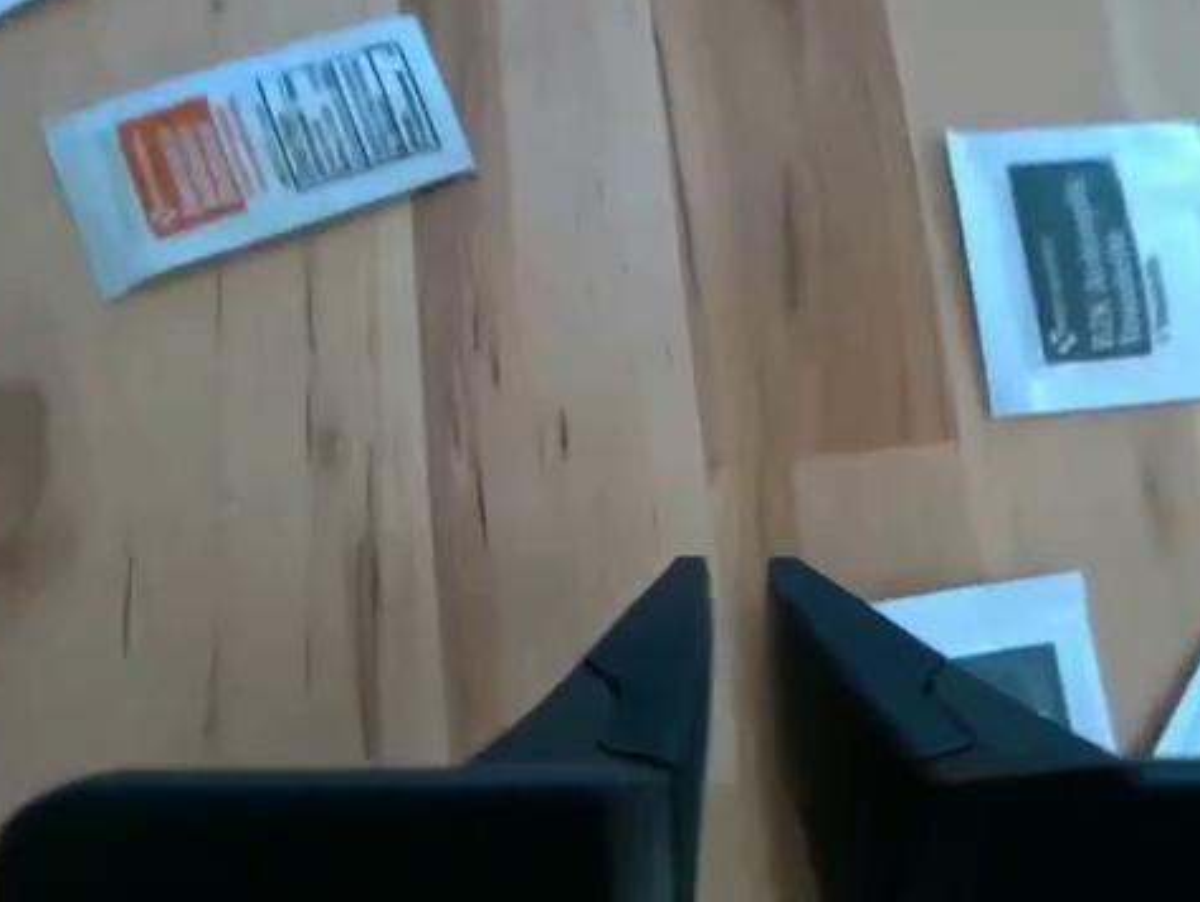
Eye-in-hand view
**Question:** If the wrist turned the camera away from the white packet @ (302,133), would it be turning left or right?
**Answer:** right

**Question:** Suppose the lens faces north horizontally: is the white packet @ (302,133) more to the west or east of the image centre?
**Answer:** west

